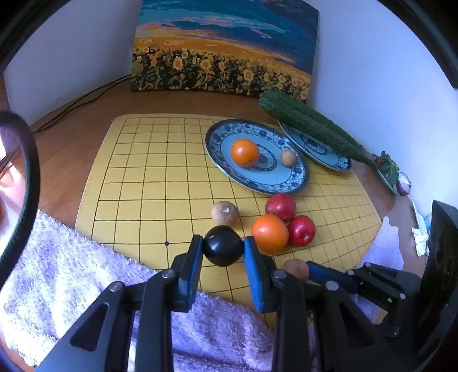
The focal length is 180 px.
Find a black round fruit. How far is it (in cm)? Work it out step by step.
Location: (222, 244)
Edges: (207, 231), (237, 261)
Span in pixels = √((237 - 207)² + (261 - 231)²) = 42 px
True span ≈ 2.8 cm
Distance from the camera = focal length · true span / span in pixels = 180 · 2.8 / 42 = 12.0 cm
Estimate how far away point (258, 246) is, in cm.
14.4
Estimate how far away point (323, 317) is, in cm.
5.3
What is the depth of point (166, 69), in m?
0.295
